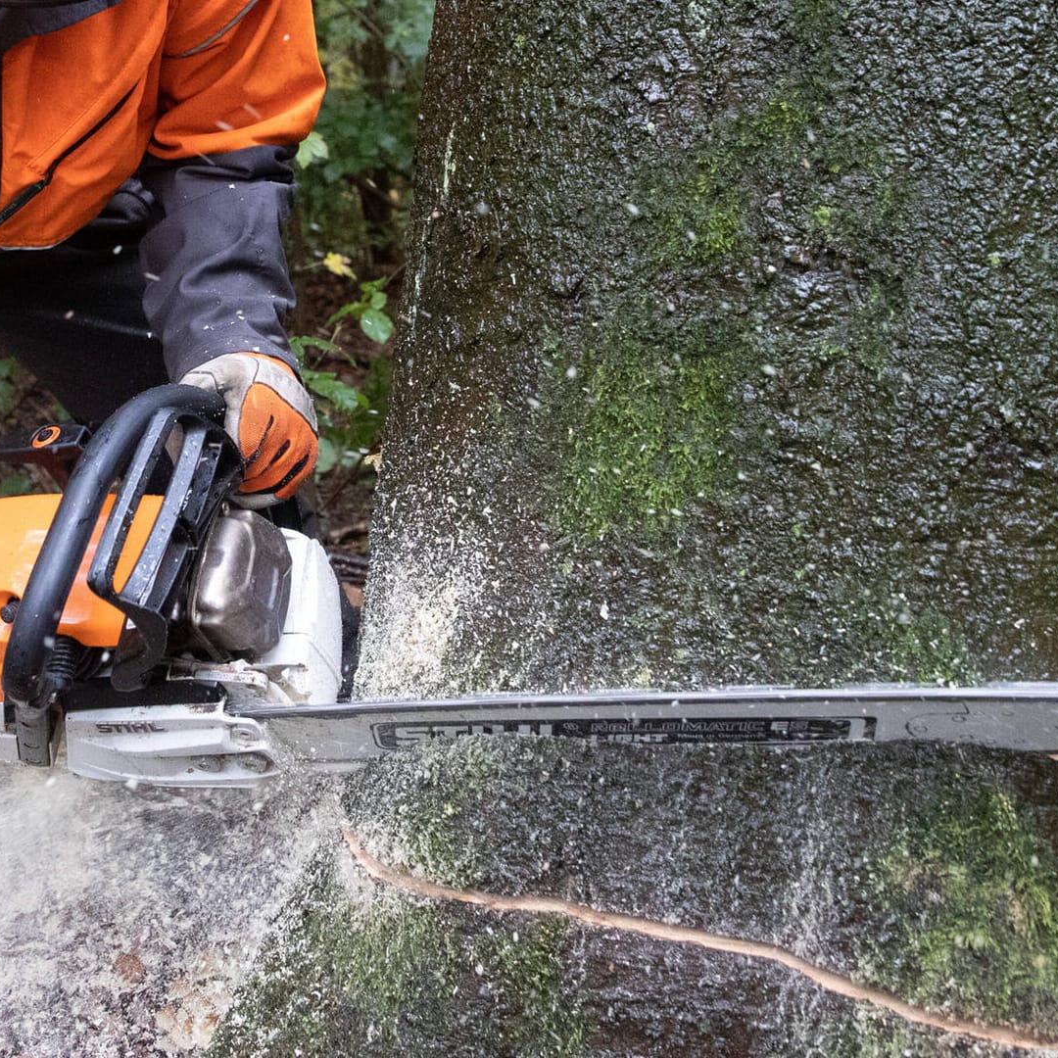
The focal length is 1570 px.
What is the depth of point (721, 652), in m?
0.993
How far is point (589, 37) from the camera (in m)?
1.027
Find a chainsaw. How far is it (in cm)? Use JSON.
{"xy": [259, 633], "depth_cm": 116.9}
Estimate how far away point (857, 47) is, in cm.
95.1
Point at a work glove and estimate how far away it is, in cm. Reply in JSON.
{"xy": [264, 422], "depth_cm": 130.1}
